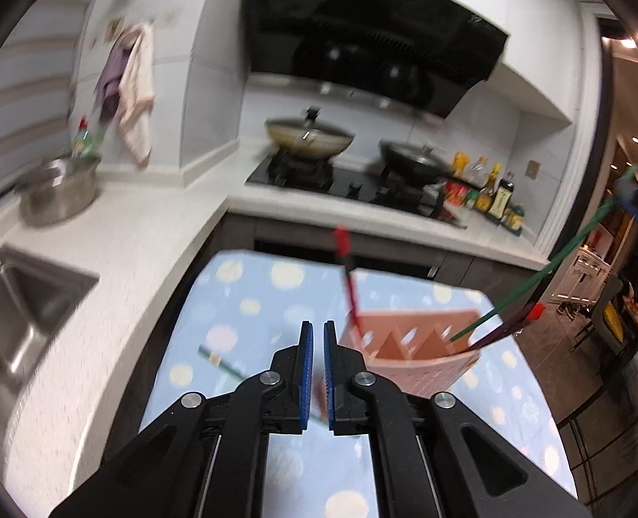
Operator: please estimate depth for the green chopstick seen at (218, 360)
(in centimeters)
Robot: Approximately 30.5 cm.
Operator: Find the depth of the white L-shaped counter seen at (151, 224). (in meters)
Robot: Approximately 0.435 m.
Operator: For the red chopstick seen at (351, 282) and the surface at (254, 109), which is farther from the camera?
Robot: The surface at (254, 109).
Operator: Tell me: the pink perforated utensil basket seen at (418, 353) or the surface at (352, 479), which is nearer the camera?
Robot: The surface at (352, 479).
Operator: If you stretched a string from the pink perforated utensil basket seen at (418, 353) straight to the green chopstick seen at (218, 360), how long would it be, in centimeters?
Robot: Approximately 26.4 cm.
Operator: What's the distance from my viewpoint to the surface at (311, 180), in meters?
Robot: Approximately 0.831 m.
